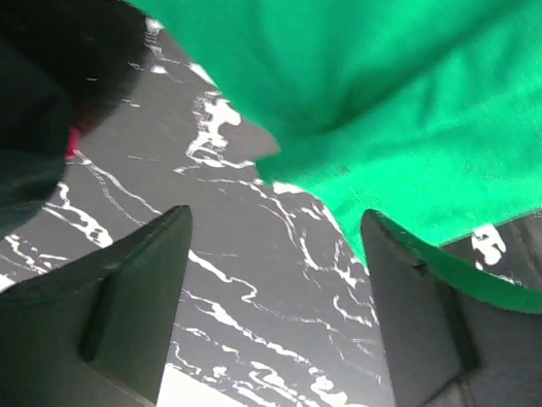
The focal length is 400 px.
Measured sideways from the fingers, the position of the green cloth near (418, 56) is 0.045 metres right.
